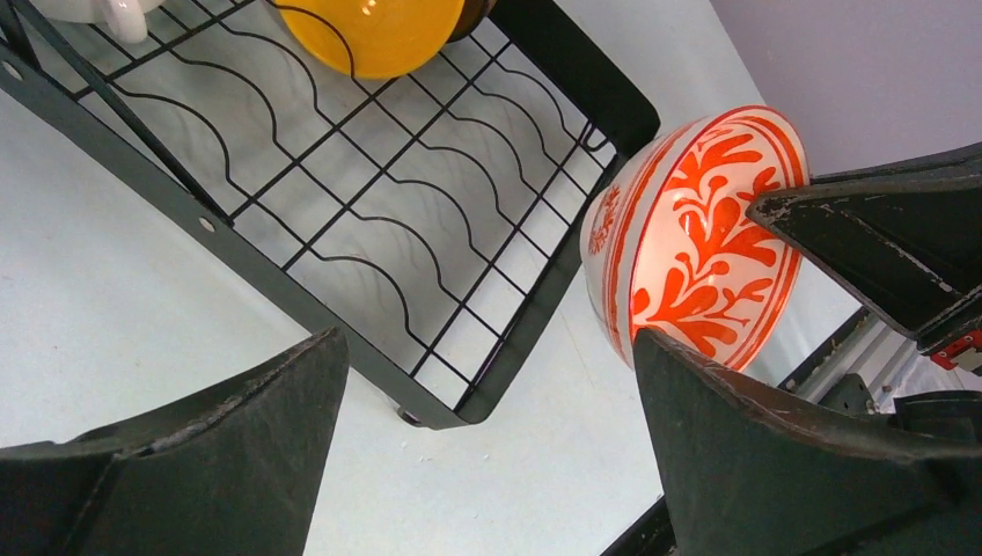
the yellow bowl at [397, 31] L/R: left
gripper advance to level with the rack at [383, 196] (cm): 15.0
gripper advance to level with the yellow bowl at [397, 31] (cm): 23.1
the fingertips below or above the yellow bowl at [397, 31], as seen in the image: below
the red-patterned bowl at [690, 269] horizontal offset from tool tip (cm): right 8.6
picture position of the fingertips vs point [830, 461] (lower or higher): higher
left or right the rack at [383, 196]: left
